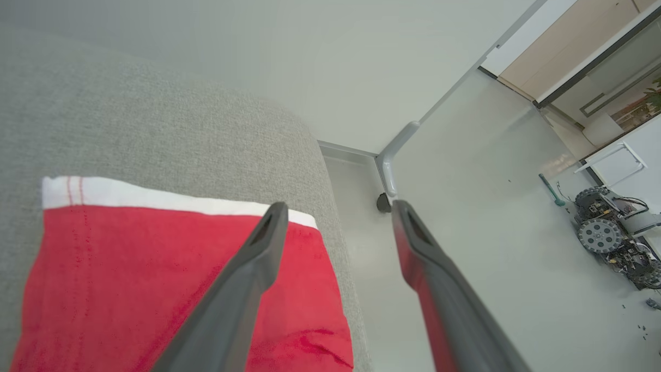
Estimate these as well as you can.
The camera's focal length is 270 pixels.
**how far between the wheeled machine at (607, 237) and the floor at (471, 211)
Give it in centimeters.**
99.1

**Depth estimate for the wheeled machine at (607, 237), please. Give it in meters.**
1.464

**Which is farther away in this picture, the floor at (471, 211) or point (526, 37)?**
point (526, 37)

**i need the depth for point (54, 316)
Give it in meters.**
0.110

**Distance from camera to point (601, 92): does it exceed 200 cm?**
yes

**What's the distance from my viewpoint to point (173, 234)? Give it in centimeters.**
14.7

